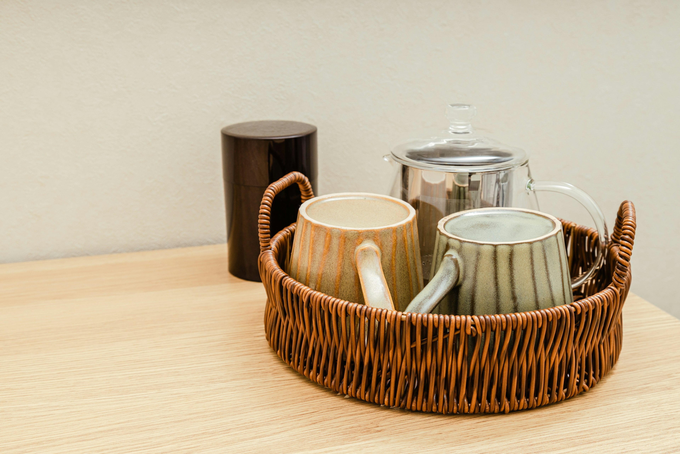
Is the ceramic mug at [496, 263] or is the glass teapot at [472, 180] the farther one from the camera? Use a full sentence. Answer: Between the ceramic mug at [496, 263] and the glass teapot at [472, 180], the greater distance from the camera belongs to the glass teapot.
Camera distance of the orange striped mug at [358, 248]? Use a full sentence. Answer: The orange striped mug at [358, 248] appears at a camera distance of 54.3 centimetres.
For this image, determine the depth of the dark wooden canister at [253, 177]. Use a full sentence. Answer: The dark wooden canister at [253, 177] is at a depth of 70.5 centimetres.
